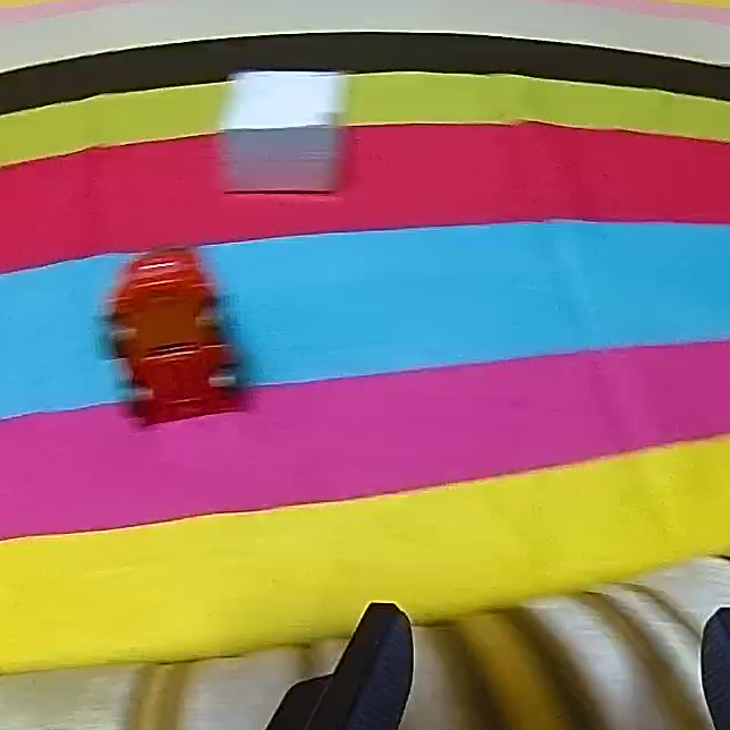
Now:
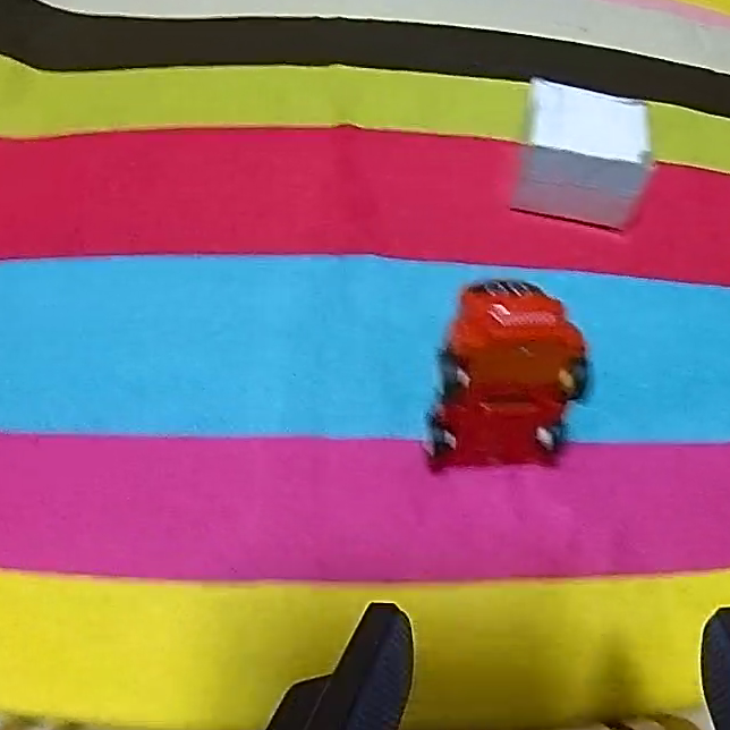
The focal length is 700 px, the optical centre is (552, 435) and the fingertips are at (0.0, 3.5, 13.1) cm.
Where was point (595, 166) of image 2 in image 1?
[283, 136]
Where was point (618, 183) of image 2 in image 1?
[309, 147]
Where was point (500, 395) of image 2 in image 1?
[165, 348]
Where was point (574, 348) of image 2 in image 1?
[201, 294]
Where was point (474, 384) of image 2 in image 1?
[141, 342]
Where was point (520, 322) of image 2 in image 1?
[152, 276]
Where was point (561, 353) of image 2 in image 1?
[192, 300]
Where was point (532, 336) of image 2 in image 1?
[161, 287]
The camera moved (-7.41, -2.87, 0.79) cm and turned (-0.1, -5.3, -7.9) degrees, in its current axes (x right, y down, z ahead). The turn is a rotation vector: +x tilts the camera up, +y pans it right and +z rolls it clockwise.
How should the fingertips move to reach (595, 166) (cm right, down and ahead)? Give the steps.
Match in image 1: (283, 136)
Lens distortion: too large to triangulate
Depth ~ 22.3 cm
Right of the camera ~ 1.5 cm
Down from the camera ~ -9.1 cm
From the fingertips = (right, down, depth) - fingertips = (1.5, -9.1, 22.3) - (0.0, 3.5, 13.1) = (1.5, -12.6, 9.2) cm
Is that point where the fingertips would close? no
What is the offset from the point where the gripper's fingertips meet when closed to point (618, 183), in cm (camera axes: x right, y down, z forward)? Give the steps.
Match in image 1: (309, 147)
Lens distortion: too large to triangulate
Depth ~ 23.0 cm
Right of the camera ~ 2.3 cm
Down from the camera ~ -8.7 cm
From the fingertips = (right, down, depth) - fingertips = (2.3, -8.7, 23.0) - (0.0, 3.5, 13.1) = (2.3, -12.2, 9.9) cm
Is that point where the fingertips would close? no
